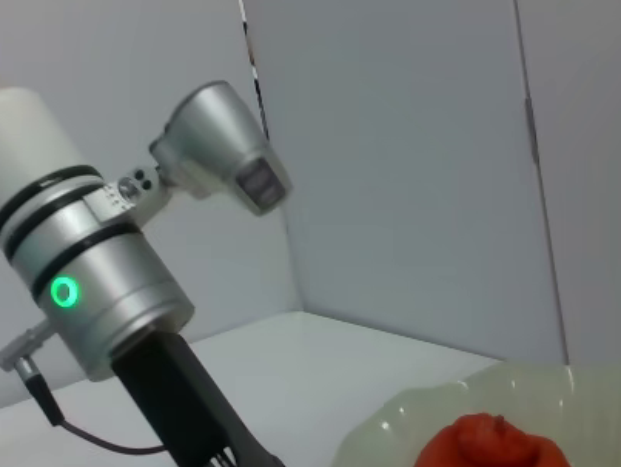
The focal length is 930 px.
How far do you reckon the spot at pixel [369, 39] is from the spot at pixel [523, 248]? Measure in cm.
23.5 cm.

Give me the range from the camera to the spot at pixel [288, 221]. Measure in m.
1.037 m.

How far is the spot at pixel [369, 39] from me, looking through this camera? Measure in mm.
818 mm.

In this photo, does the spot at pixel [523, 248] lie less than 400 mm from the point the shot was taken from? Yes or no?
No.

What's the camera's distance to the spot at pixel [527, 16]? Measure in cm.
65.1 cm.

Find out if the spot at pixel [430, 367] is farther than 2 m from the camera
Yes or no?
No.

